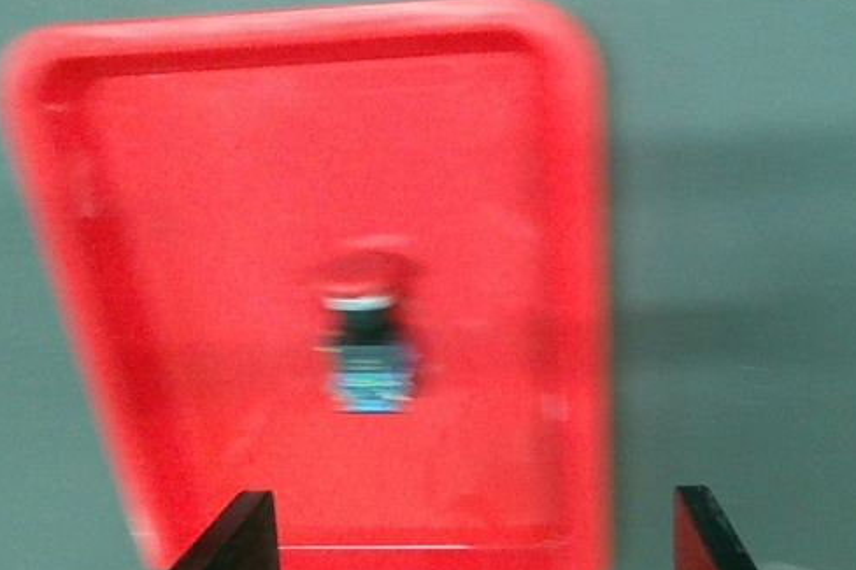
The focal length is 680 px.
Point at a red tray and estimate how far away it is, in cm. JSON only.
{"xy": [206, 158], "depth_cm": 33.5}
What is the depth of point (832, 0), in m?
0.294
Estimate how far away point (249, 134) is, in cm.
33.0
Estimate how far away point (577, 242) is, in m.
0.324
